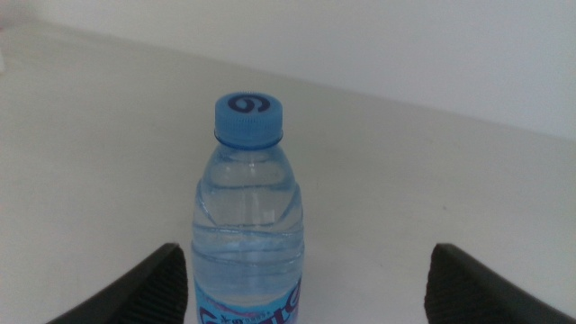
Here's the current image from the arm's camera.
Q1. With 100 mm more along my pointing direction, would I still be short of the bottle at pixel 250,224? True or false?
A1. false

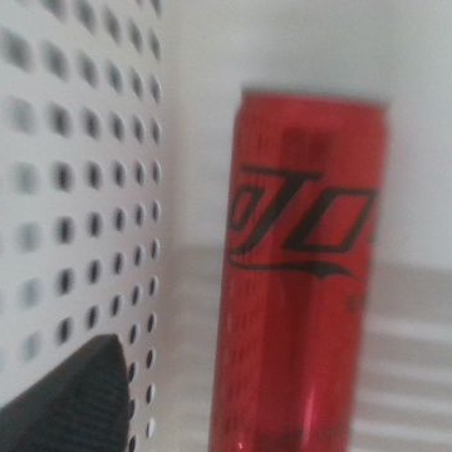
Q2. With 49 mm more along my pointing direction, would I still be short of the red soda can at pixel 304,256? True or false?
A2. true

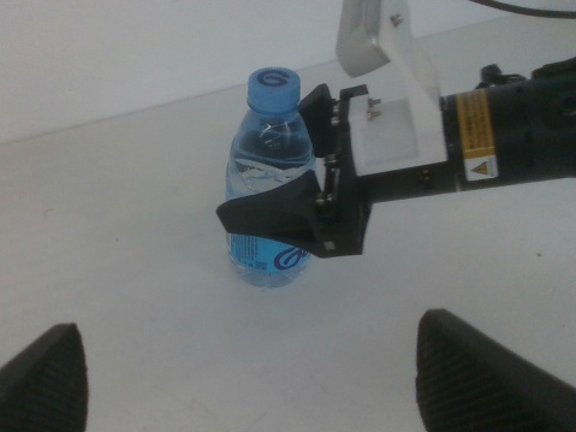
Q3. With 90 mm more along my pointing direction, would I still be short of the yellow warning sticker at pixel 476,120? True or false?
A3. true

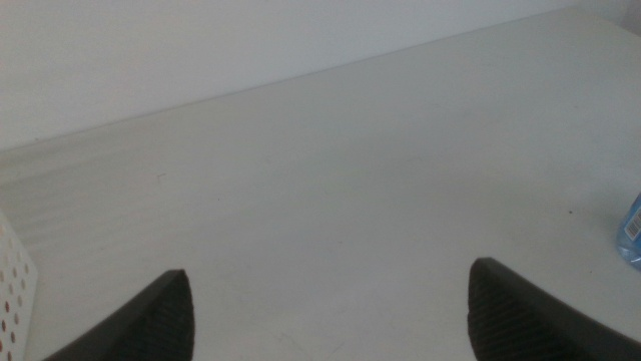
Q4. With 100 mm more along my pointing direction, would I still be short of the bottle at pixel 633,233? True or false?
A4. true

